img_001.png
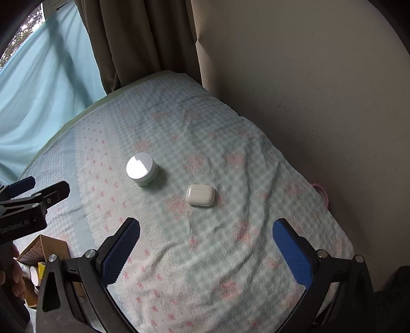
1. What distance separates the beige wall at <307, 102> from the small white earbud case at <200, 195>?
The distance is about 38cm.
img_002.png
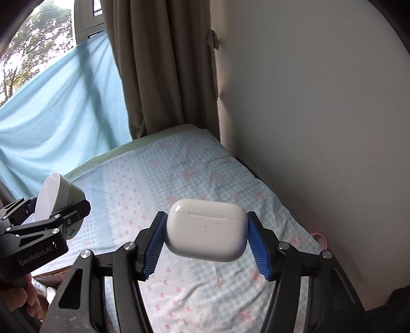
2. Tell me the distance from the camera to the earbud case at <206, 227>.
Somewhere near 10cm.
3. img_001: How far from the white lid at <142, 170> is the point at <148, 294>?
approx 27cm
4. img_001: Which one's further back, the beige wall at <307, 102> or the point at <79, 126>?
the point at <79, 126>
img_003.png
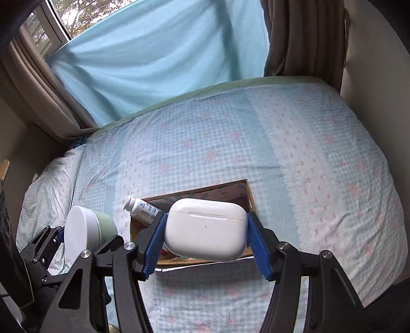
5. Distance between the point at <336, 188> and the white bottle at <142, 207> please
About 56cm, straight-line.
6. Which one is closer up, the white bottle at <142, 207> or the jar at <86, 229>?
The nearer one is the jar.
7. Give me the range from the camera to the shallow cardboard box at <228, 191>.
The camera is 38cm from the shallow cardboard box at <228, 191>.
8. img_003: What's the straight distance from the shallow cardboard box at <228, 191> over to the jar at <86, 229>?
Best guess: 32cm.
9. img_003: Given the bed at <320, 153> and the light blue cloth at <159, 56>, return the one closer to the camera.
The bed is nearer the lens.
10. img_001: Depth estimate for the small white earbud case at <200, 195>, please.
Depth: 32cm.
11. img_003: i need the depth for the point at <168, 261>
It's 32cm away.
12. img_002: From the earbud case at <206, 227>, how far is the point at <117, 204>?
Estimated: 51cm.
